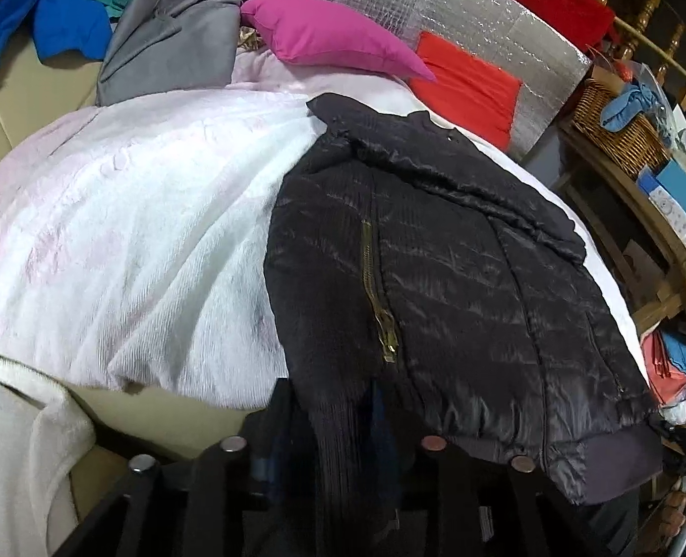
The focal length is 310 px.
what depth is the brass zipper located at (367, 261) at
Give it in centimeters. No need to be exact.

21 cm

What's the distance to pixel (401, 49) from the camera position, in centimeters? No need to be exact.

54 cm

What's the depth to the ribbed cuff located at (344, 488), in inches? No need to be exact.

3 in

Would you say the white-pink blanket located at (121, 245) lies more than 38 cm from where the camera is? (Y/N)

N

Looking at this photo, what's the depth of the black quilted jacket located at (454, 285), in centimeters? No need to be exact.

24 cm

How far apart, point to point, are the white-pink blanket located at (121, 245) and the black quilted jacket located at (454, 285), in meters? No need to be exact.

0.27 m

